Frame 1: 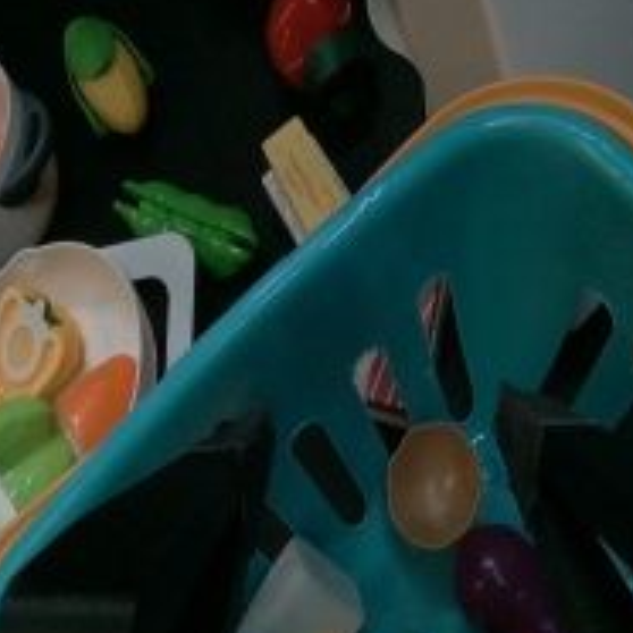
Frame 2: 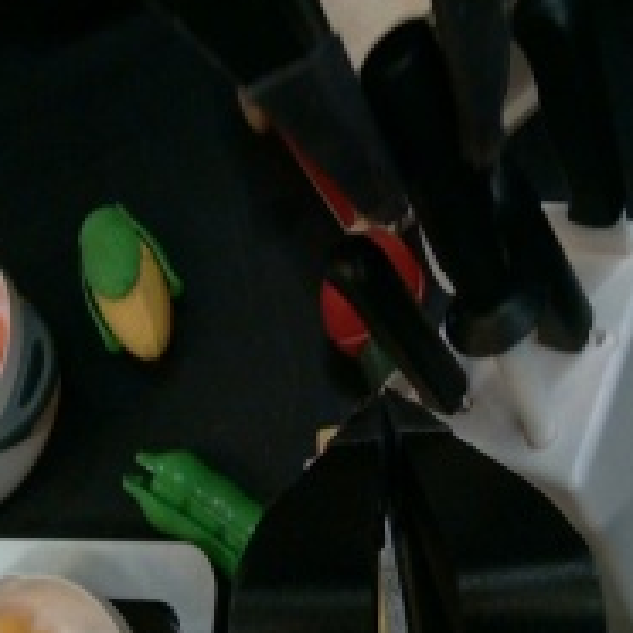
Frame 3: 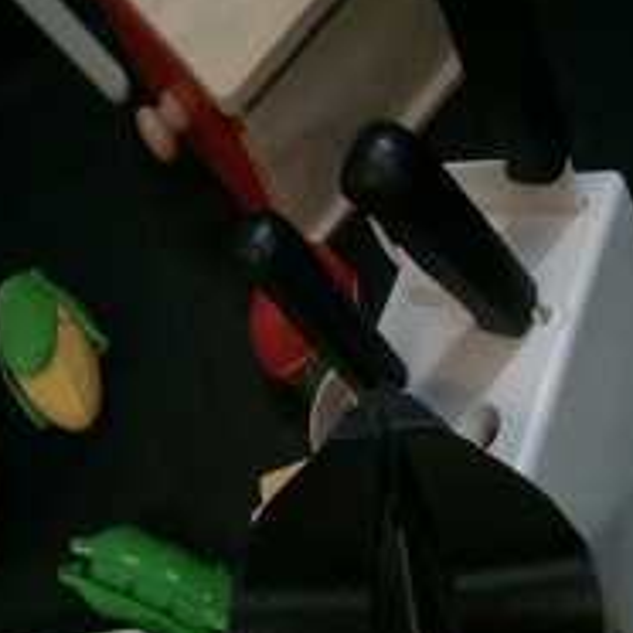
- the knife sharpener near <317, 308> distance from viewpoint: 141mm.
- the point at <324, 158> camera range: 281mm.
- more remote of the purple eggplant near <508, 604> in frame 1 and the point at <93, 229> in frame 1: The point at <93, 229> in frame 1.
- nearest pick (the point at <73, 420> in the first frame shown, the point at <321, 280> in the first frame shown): The point at <321, 280> in the first frame shown.
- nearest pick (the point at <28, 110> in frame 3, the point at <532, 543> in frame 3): The point at <532, 543> in frame 3.
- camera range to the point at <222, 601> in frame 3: 237mm.
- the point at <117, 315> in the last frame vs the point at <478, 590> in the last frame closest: The point at <478, 590> in the last frame.
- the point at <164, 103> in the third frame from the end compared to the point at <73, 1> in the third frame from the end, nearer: The point at <164, 103> in the third frame from the end.
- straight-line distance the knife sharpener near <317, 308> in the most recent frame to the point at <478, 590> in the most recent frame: 81mm.
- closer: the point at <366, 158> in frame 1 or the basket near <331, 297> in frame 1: The basket near <331, 297> in frame 1.
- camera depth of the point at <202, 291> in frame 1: 324mm.
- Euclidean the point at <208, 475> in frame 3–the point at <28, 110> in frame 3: 263mm.
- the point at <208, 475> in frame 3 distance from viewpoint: 282mm.
